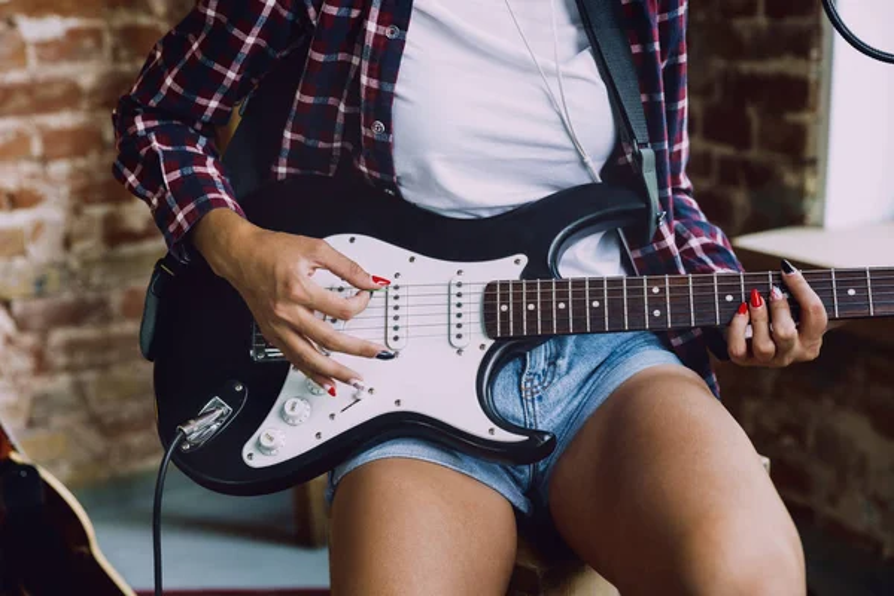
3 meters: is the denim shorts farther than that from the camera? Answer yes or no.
no
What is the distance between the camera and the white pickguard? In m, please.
1.41 meters, roughly.
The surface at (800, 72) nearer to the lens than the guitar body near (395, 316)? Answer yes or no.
no
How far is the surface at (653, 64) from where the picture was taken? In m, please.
Approximately 1.49 meters.
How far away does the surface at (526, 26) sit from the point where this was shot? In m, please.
About 1.48 meters from the camera.
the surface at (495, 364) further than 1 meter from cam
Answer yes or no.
yes
